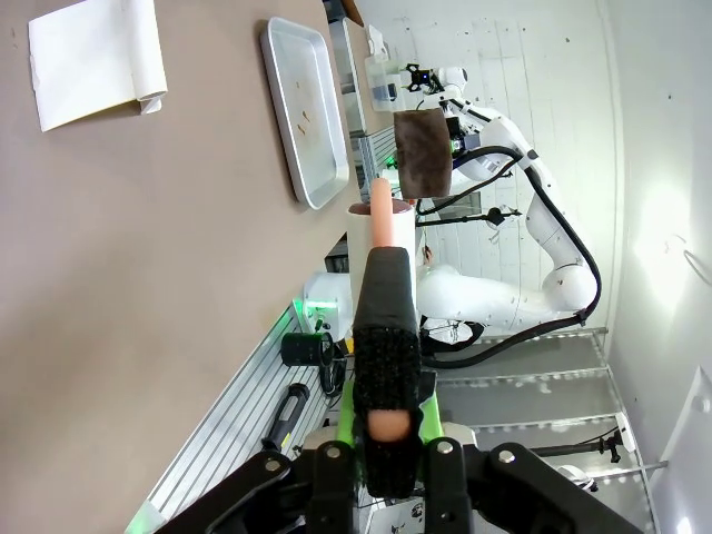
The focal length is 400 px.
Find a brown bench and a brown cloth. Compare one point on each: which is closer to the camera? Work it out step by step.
Brown bench: at (135, 289), depth ~ 34.3 cm
Brown cloth: at (422, 150), depth ~ 71.4 cm
Compare the depths: 34.3 < 71.4
Closer to the camera: brown bench
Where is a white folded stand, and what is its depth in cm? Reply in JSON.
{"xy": [95, 57], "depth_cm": 23.7}
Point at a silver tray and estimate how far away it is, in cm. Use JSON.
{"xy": [317, 156], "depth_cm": 80.2}
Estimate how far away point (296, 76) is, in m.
0.715
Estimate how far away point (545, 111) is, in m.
3.072
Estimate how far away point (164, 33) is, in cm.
36.9
